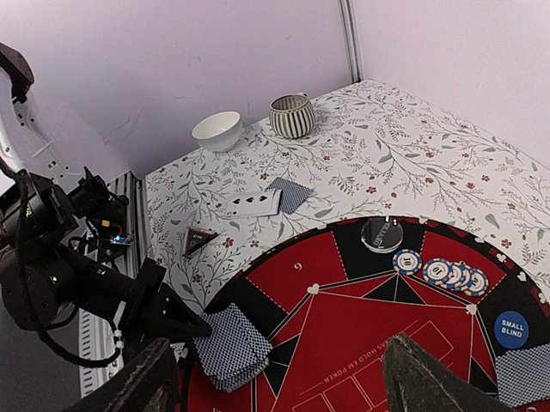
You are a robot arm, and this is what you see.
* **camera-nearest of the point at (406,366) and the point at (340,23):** The point at (406,366)
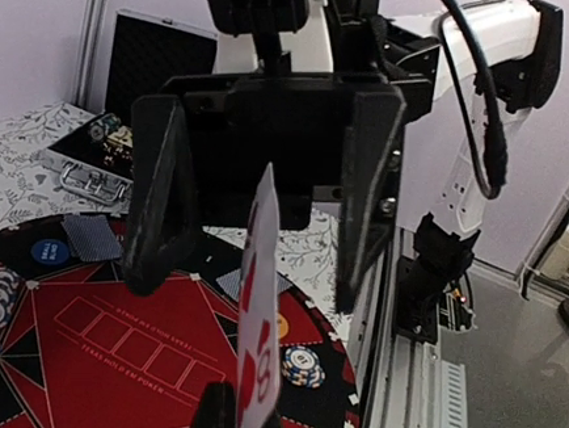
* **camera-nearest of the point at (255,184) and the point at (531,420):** The point at (255,184)
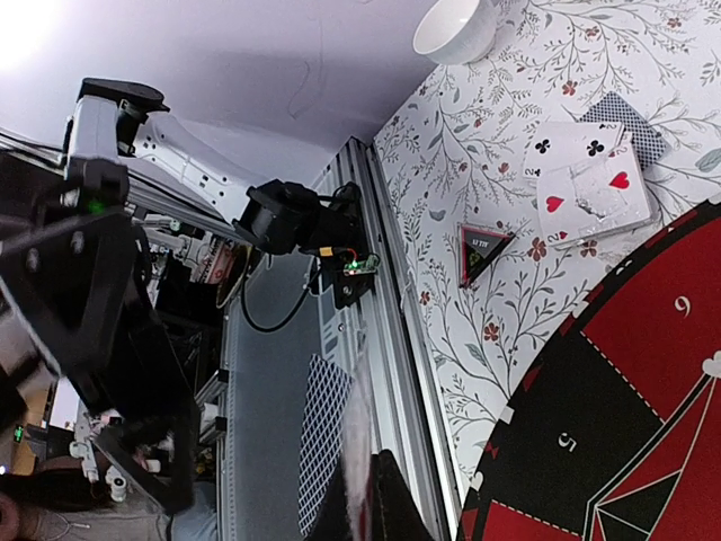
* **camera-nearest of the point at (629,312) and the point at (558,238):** The point at (629,312)
